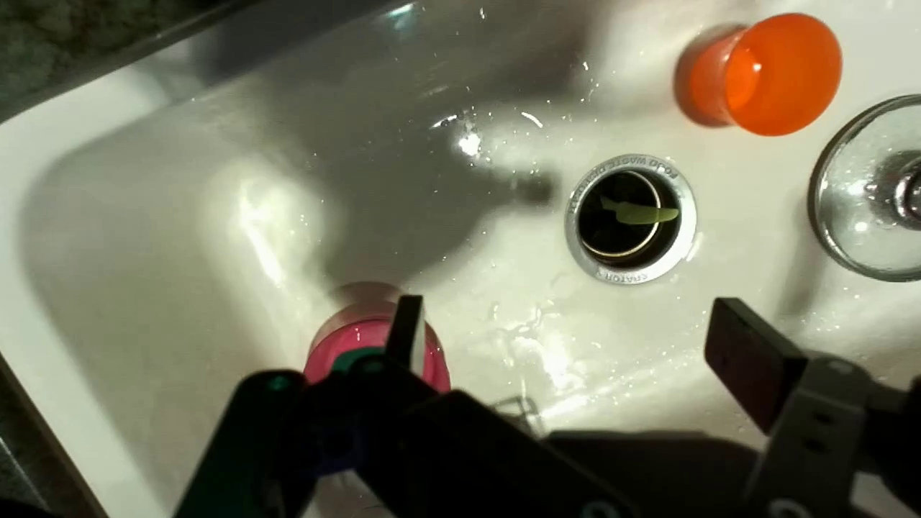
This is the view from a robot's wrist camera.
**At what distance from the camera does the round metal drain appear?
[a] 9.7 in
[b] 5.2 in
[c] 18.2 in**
c

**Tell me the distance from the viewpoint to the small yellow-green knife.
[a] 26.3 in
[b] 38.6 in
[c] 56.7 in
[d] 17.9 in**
d

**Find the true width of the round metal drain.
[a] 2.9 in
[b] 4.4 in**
b

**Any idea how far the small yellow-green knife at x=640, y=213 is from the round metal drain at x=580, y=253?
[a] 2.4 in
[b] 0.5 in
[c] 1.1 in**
a

